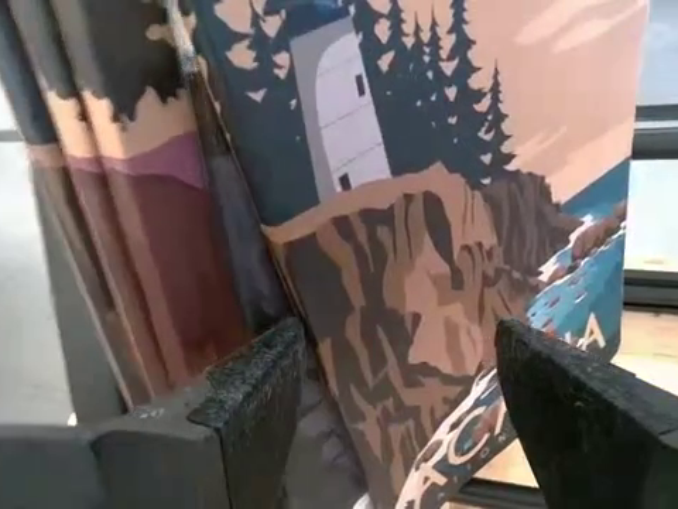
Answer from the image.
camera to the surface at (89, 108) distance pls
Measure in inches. 3.2
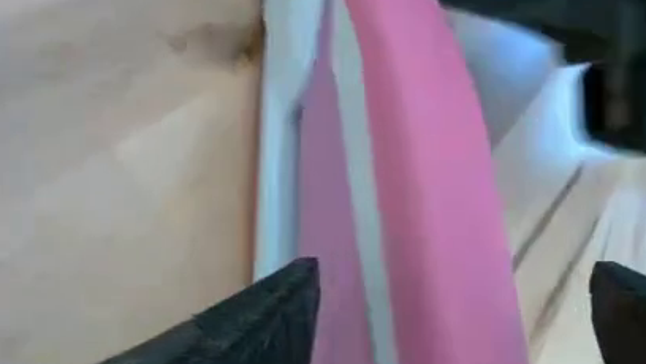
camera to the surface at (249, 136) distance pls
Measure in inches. 6.5
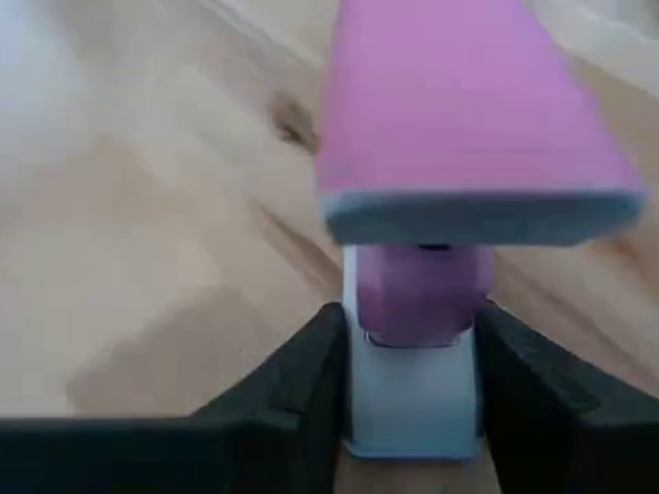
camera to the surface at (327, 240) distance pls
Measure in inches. 5.2
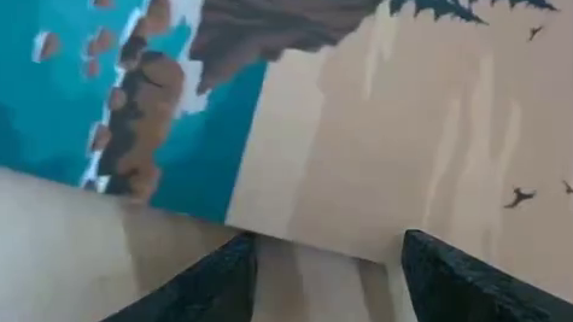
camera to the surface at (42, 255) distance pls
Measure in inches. 3.8
